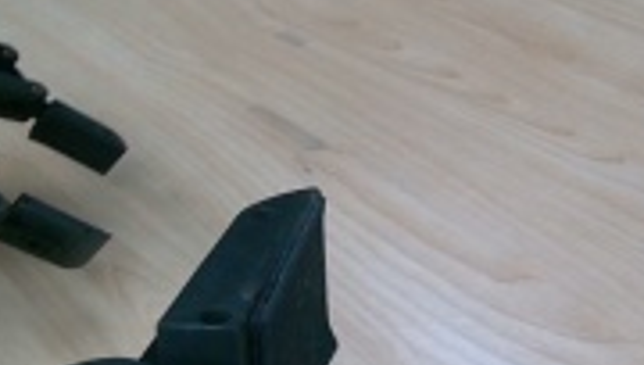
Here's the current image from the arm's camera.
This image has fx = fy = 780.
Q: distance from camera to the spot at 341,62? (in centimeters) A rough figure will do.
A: roughly 49cm
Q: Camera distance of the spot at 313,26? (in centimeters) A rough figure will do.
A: roughly 53cm
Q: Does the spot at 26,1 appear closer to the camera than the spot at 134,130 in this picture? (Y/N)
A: N
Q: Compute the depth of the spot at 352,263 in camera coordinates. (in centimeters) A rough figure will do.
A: roughly 37cm
